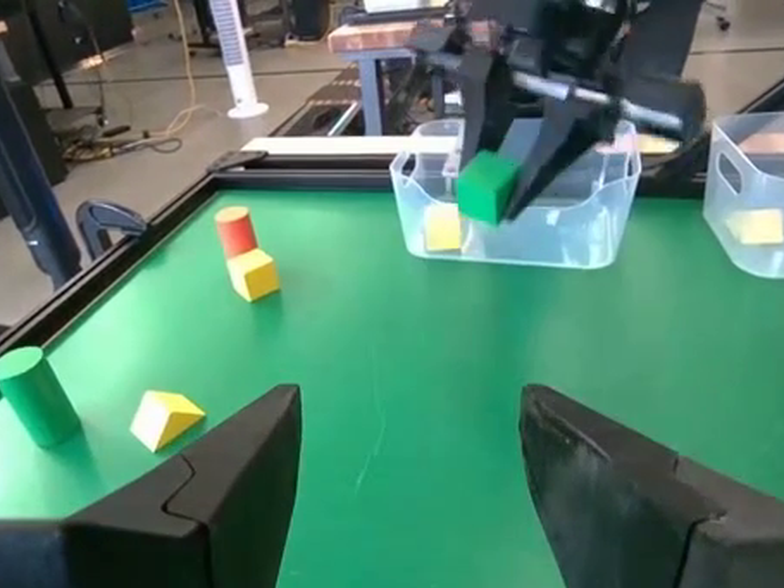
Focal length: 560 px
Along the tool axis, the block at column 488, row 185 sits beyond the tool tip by 23.7 centimeters.
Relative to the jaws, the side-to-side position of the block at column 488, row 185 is 6.1 centimeters to the right.
